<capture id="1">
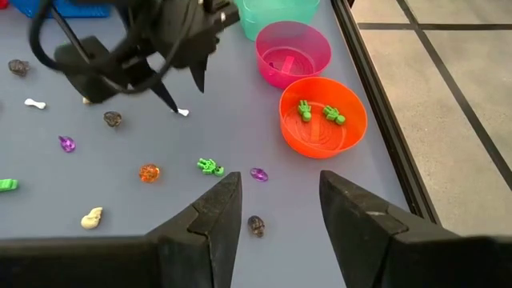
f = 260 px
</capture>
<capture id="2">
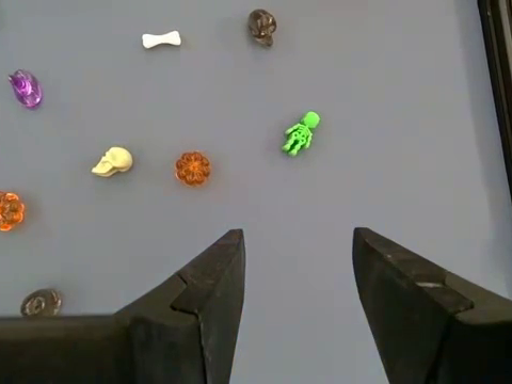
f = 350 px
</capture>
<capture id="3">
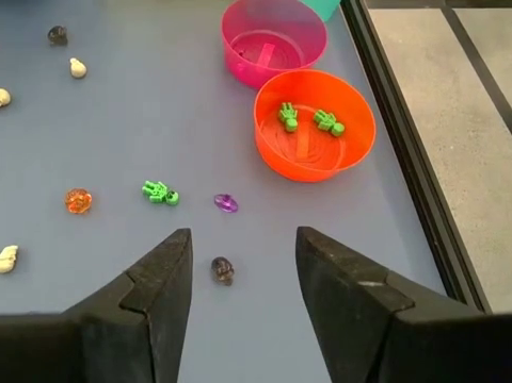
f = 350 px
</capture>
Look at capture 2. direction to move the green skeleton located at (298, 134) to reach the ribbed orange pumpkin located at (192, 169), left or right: left
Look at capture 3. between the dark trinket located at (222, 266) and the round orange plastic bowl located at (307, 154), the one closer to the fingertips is the dark trinket.
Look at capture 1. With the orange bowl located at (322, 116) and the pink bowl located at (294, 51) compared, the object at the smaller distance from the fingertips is the orange bowl.
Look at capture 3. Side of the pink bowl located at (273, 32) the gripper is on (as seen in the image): left
